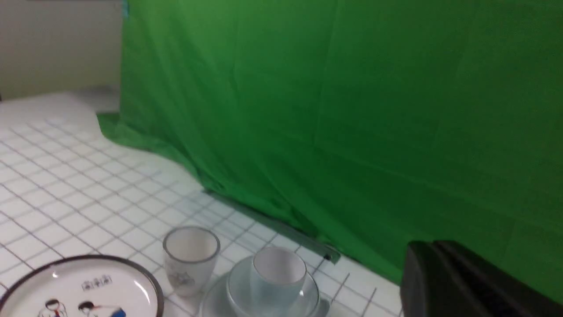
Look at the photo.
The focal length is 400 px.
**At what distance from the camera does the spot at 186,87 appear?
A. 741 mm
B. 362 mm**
A

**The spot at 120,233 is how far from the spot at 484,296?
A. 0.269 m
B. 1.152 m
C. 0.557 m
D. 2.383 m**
C

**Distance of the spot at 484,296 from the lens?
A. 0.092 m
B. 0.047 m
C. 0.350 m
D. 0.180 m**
A

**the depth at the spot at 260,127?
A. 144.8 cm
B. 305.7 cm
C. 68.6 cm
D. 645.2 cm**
C

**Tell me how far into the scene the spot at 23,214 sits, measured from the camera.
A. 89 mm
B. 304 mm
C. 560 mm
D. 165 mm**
C

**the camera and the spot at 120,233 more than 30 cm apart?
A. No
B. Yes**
B

